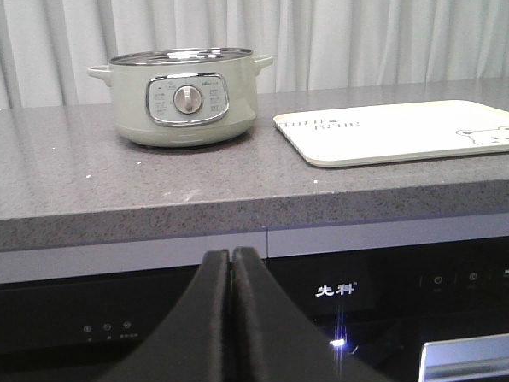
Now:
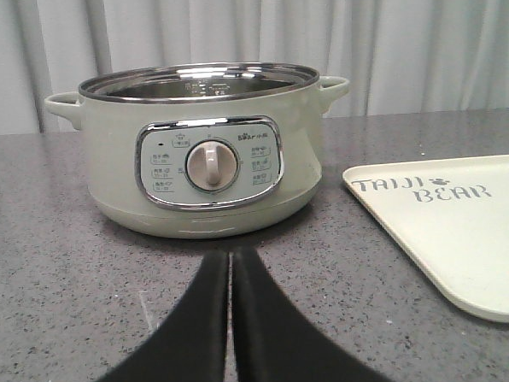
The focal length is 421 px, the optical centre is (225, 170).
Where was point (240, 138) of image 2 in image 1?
[203, 84]
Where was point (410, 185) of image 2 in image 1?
[314, 123]
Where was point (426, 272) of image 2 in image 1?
[300, 151]
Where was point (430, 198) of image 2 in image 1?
[323, 128]
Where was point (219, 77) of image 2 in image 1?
[194, 57]
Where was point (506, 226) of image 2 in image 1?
[357, 137]
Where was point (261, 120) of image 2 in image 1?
[215, 74]
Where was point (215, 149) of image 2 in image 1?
[189, 90]
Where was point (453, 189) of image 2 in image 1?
[339, 124]
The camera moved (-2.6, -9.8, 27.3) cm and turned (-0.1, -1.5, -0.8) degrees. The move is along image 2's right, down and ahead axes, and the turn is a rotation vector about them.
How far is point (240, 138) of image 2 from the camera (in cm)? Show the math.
In image 1: (203, 84)
Lens distortion: small
With the camera's turn undone = (203, 84) rotated by (0.1, 1.5, 0.8) degrees = (215, 83)
Disparity in y = 83 − 138 = -55 px
Pixels from centre = 83 − 170 = -87 px
Depth = (focal length × move down − pixels from centre × move ahead) / disparity = (421 × (-9.8) − (-87) × 27.3) / (-55) = (-4125.8 − (-2375.1)) / (-55) = -1750.7 / (-55) = 31.8 cm
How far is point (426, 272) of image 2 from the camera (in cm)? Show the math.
In image 1: (300, 151)
Lens distortion: small
With the camera's turn undone = (300, 151) rotated by (0.1, 1.5, 0.8) degrees = (312, 151)
Disparity in y = 151 − 272 = -121 px
Pixels from centre = 151 − 170 = -19 px
Depth = (focal length × move down − pixels from centre × move ahead) / disparity = (421 × (-9.8) − (-19) × 27.3) / (-121) = (-4125.8 − (-518.7)) / (-121) = -3607.1 / (-121) = 29.8 cm
